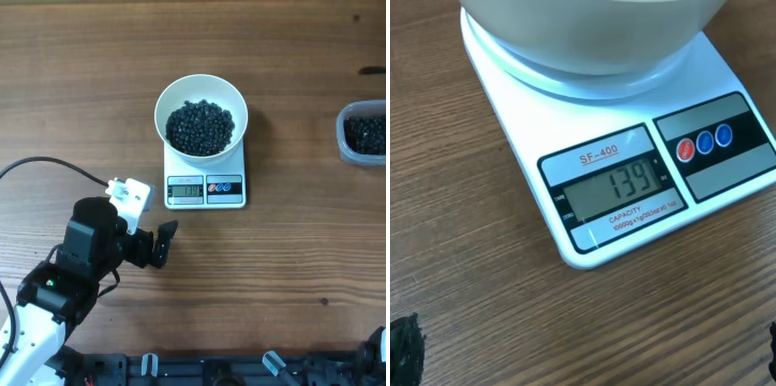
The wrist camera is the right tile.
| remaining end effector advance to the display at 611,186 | 4.5 in |
